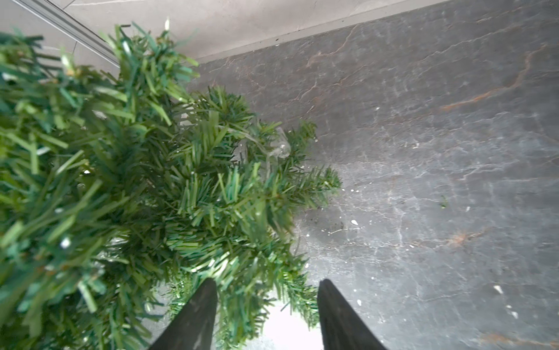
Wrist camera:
Could you estimate how far point (383, 169) is from the camera? 299 millimetres.
Point (425, 242) is how far from the camera? 262 millimetres.
Not the pixel distance, the real one: how far is point (425, 242) from point (383, 169)? 105 millimetres.
Compared with point (408, 165), is point (218, 27) farther from the camera? (yes/no) Yes.
I want to know how far point (468, 302) is from the camera. 234 millimetres.
Give the depth of point (461, 136) relative to the camera. 265 millimetres.
